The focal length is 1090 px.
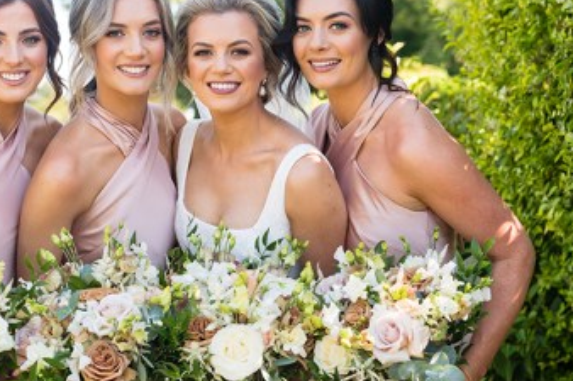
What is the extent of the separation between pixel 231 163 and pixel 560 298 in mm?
1762

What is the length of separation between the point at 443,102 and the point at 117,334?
3334 mm

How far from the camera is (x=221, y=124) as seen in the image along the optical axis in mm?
3974

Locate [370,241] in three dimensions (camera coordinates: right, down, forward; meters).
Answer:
(0.29, 0.17, 3.75)

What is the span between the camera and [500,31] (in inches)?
198

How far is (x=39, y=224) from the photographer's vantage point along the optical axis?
3.73m

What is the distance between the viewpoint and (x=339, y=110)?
3.98 meters

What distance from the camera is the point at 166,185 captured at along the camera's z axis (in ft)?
13.2

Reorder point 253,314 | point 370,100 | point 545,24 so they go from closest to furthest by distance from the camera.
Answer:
point 253,314 < point 370,100 < point 545,24

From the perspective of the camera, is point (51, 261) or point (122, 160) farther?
point (122, 160)

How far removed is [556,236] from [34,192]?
222 cm

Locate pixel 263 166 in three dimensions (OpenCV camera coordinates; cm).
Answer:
(-8, -8, 385)

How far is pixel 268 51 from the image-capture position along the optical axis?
3948 mm

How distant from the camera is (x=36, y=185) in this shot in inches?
147

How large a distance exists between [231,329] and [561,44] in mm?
2181

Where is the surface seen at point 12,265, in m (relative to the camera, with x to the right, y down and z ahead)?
(-0.98, 0.27, 3.86)

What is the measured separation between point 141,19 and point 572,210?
6.34ft

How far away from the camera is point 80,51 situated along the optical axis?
13.2ft

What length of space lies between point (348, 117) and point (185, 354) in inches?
47.4

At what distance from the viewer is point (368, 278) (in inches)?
129

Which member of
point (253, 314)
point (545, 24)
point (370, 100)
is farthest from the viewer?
point (545, 24)

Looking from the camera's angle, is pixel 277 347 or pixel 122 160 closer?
pixel 277 347
